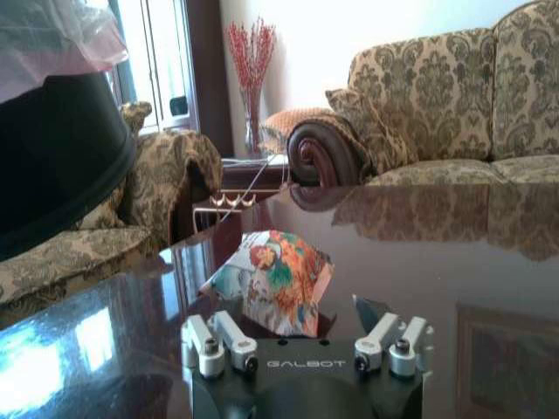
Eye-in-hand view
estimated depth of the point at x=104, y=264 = 0.7 m
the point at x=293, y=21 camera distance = 2.2 m
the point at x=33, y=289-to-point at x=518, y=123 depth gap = 0.8 m
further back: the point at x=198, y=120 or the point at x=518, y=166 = the point at x=198, y=120
